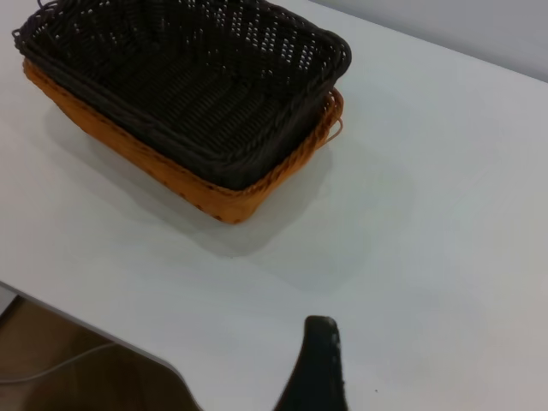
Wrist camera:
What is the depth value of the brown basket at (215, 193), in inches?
17.8 inches
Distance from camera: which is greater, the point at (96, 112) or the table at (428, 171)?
The table at (428, 171)
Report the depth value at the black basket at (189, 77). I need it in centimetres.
62.9 centimetres
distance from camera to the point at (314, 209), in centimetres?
56.1 centimetres
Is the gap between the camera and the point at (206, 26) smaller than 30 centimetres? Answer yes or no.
No
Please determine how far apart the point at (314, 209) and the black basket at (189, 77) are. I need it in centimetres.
22.5 centimetres
